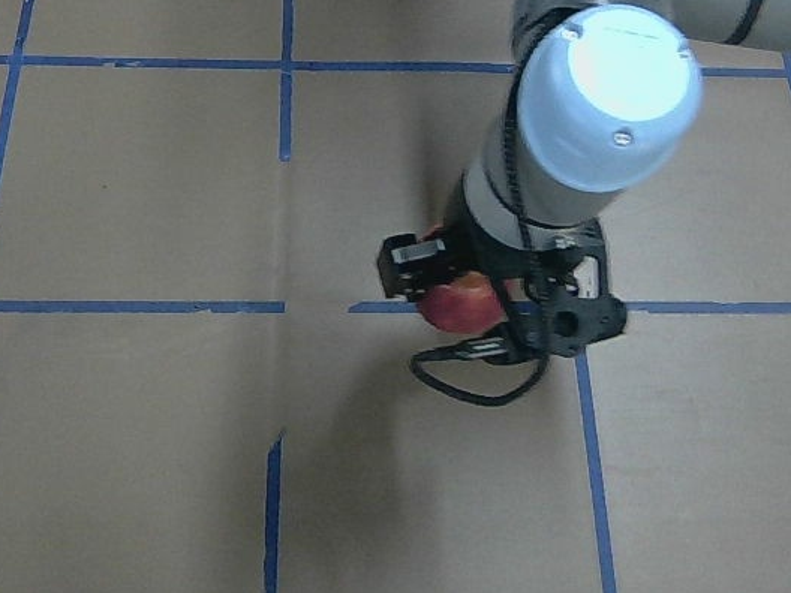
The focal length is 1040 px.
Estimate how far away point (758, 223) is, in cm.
91.5
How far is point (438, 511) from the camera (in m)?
0.78
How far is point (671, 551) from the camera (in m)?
0.77
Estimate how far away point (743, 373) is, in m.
0.84
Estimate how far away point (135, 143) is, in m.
0.93
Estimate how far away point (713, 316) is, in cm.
86.9
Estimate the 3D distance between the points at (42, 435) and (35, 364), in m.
0.06
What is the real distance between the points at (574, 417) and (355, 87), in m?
0.35
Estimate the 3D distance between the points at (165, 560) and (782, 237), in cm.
57.3
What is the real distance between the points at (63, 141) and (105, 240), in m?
0.11
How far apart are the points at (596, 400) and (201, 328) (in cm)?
32.1
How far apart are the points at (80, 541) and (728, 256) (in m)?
0.57
